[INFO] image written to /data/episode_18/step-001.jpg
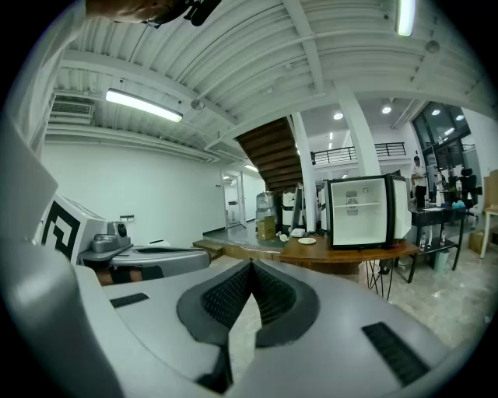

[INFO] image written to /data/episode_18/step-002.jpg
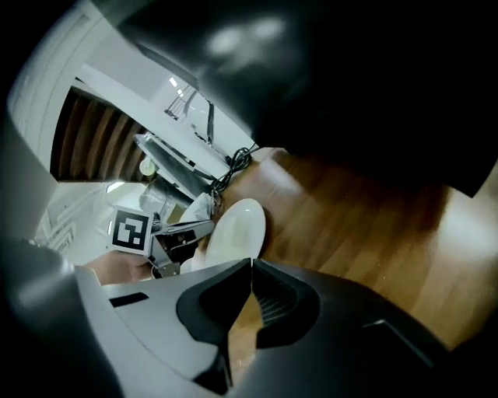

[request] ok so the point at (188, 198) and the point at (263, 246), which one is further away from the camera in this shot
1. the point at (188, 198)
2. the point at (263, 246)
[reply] 1.
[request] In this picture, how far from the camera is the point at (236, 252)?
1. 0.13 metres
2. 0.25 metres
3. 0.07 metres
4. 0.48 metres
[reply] 2.
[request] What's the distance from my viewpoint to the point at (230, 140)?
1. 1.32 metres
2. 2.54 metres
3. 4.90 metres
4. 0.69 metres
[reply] 1.
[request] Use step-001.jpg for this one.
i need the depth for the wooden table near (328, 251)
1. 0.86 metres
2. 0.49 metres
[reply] 1.
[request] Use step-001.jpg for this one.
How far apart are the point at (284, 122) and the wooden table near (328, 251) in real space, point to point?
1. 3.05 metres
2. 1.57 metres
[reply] 1.
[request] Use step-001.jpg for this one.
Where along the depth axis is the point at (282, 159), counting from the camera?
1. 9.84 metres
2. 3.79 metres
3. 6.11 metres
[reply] 2.
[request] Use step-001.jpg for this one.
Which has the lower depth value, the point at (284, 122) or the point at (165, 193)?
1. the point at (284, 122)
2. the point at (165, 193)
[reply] 1.
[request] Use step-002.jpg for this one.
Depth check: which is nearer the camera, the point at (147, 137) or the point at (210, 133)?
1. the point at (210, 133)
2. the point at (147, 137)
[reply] 2.
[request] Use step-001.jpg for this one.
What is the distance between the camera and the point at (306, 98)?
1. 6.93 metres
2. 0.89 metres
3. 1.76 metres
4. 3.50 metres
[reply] 3.
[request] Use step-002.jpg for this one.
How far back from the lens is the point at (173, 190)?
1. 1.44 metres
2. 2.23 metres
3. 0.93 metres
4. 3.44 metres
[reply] 2.
